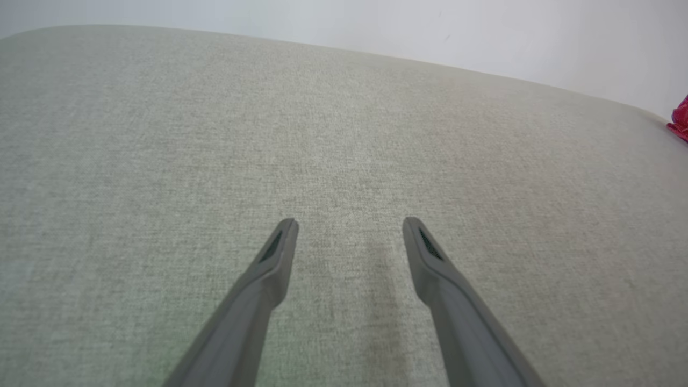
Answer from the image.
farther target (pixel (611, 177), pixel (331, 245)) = Pixel (611, 177)
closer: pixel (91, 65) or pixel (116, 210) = Pixel (116, 210)
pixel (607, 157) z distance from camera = 231mm
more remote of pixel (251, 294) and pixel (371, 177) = Pixel (371, 177)
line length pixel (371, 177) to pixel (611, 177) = 213mm
